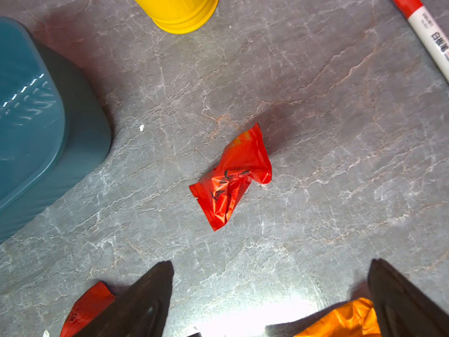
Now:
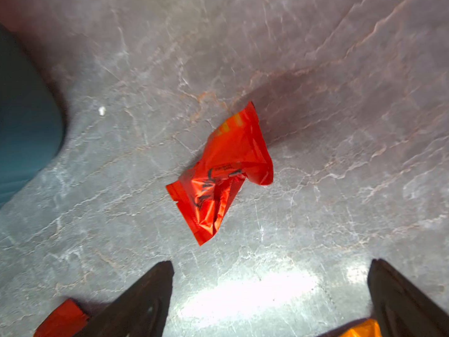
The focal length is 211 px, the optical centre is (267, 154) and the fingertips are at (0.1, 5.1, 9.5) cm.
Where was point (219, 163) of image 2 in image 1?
[233, 165]
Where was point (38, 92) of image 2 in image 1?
[96, 113]
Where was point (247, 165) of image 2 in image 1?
[253, 168]
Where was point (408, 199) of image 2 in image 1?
[378, 201]
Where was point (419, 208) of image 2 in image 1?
[387, 208]
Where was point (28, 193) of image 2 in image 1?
[76, 191]
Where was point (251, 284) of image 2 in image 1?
[253, 270]
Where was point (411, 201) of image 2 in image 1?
[381, 203]
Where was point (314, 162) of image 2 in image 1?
[305, 170]
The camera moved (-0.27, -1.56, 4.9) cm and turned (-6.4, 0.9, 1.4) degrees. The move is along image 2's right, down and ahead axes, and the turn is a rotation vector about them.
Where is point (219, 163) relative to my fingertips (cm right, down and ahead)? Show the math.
Match in image 1: (233, 165)
Lens distortion: small
With the camera's turn undone = (233, 165) rotated by (6.4, -0.9, -1.4) degrees = (230, 142)
Parallax in y = 142 - 163 = -21 px
Pixels from centre = 142 - 154 = -12 px
Depth = (focal length · move down - pixels from centre · move ahead) / parallax = (211 · (-1.56) - (-12) · 4.9) / (-21) = (-329.16 - (-58.8)) / (-21) = -270.36 / (-21) = 12.9 cm
Right of the camera = (x - centre x) · depth / focal length = (219 - 267) · 12.9 / 211 = -2.9 cm
Down from the camera = (y - centre y) · depth / focal length = (163 - 154) · 12.9 / 211 = 0.6 cm
From the fingertips = (right, down, depth) - fingertips = (-2.9, 0.6, 12.9) - (0.1, 5.1, 9.5) = (-3.0, -4.5, 3.4) cm
Is that point where the fingertips would close? no
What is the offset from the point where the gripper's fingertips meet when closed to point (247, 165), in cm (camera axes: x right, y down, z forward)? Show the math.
Match in image 1: (253, 168)
Lens distortion: small
With the camera's turn undone = (253, 168) rotated by (6.4, -0.9, -1.4) degrees = (250, 145)
Parallax in y = 145 - 165 = -20 px
Pixels from centre = 145 - 154 = -9 px
Depth = (focal length · move down - pixels from centre · move ahead) / parallax = (211 · (-1.56) - (-9) · 4.9) / (-20) = (-329.16 - (-44.1)) / (-20) = -285.06 / (-20) = 14.3 cm
Right of the camera = (x - centre x) · depth / focal length = (247 - 267) · 14.3 / 211 = -1.4 cm
Down from the camera = (y - centre y) · depth / focal length = (165 - 154) · 14.3 / 211 = 0.7 cm
From the fingertips = (right, down, depth) - fingertips = (-1.4, 0.7, 14.3) - (0.1, 5.1, 9.5) = (-1.5, -4.4, 4.8) cm
Is that point where the fingertips would close? no
